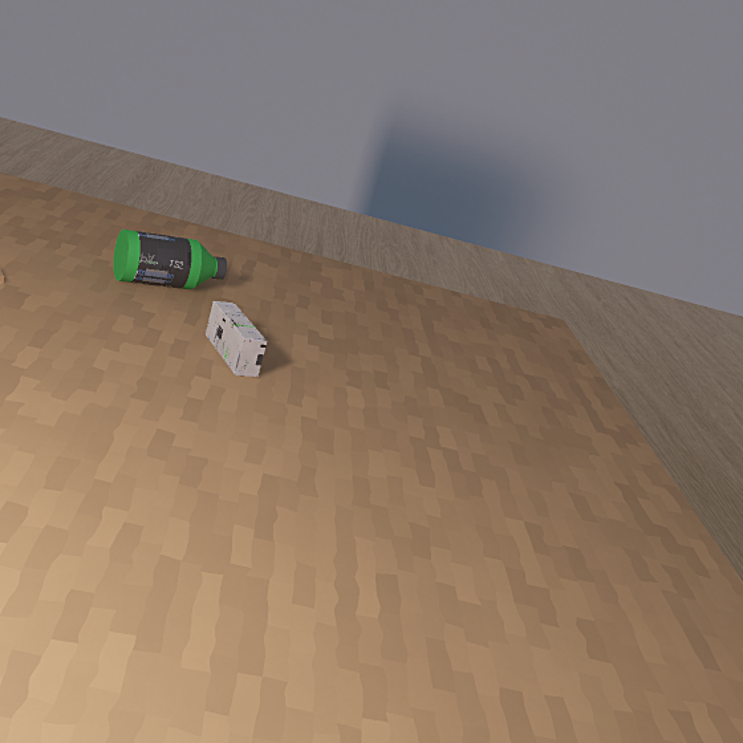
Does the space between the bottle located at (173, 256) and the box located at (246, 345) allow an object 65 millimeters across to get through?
yes
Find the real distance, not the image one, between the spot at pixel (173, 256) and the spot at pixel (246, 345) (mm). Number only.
250
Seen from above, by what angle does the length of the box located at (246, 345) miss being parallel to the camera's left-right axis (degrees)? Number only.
64
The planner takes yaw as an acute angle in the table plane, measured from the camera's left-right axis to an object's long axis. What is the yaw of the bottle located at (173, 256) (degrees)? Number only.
26
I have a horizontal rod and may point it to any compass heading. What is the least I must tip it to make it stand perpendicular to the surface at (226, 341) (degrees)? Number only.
0
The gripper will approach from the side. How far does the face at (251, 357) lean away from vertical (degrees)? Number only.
0
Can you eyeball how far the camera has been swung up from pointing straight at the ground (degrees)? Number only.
70
